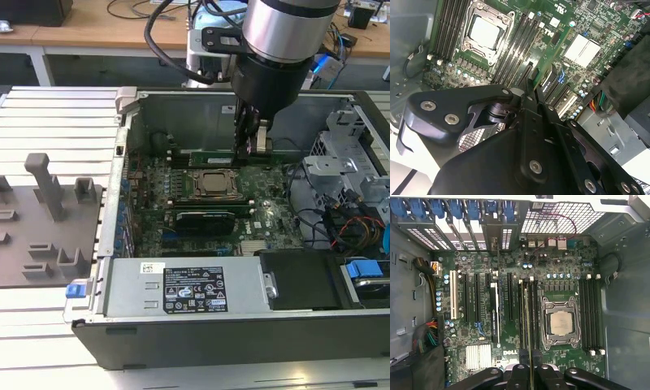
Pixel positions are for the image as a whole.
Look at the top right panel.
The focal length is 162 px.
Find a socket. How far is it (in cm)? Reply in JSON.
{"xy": [484, 32], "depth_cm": 27.2}
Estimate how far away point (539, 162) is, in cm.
6.9
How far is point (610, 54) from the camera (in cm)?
27.1
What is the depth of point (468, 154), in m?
0.07
